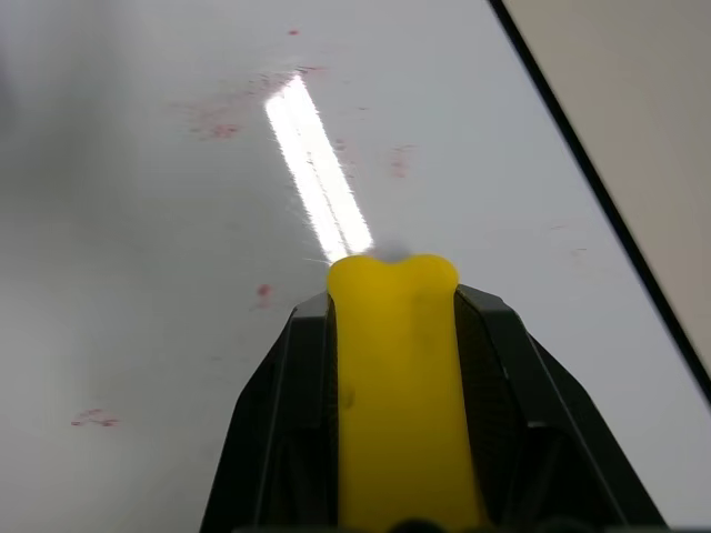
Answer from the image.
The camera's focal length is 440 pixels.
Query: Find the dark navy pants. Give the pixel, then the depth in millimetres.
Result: I don't see any dark navy pants in this image.
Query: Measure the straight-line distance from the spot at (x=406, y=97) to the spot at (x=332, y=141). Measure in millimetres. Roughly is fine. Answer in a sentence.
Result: The actual distance between the spot at (x=406, y=97) and the spot at (x=332, y=141) is close to 27 millimeters.
